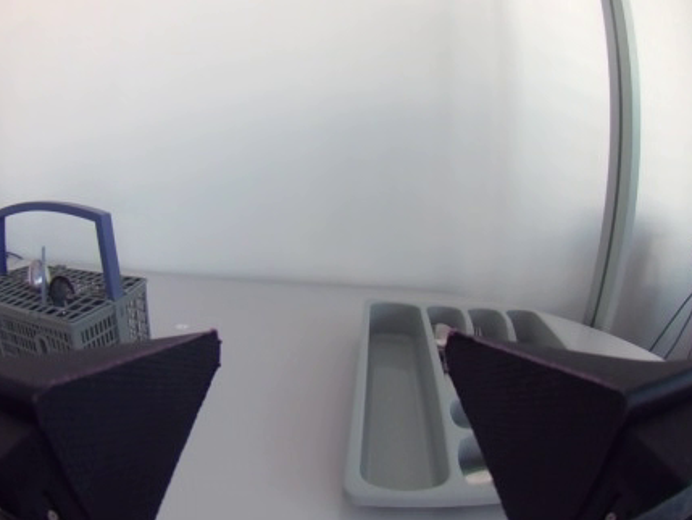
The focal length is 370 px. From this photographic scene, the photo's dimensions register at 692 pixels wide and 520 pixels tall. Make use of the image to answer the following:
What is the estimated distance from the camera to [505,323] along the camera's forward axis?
49.8 centimetres

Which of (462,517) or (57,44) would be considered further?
(57,44)

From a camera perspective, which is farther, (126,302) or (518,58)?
(518,58)

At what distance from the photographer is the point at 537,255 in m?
0.833

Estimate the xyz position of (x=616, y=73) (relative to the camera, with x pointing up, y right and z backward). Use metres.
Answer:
(0.361, 0.542, -0.508)

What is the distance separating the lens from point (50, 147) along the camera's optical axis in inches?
28.54

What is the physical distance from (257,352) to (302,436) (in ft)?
0.607

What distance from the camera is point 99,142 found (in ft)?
2.404

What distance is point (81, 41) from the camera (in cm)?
65.6

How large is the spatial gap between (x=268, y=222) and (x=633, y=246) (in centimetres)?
100.1

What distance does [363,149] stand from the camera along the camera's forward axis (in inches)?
30.04

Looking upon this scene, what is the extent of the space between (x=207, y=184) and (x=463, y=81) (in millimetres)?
626

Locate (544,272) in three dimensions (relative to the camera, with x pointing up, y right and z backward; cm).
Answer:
(-3.5, 50.9, -84.5)

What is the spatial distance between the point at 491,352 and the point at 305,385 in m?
0.381

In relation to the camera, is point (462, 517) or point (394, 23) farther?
point (394, 23)

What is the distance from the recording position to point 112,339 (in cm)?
31.4

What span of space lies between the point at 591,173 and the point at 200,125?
971mm

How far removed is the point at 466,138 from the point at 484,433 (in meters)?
0.790

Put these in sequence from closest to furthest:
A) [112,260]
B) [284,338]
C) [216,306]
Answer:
[112,260] < [284,338] < [216,306]

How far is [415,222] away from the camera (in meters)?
0.805

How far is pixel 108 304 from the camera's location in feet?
0.999

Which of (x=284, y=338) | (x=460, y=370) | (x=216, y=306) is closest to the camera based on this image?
(x=460, y=370)

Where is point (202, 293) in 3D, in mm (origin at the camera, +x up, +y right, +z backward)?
(-68, -289, -700)
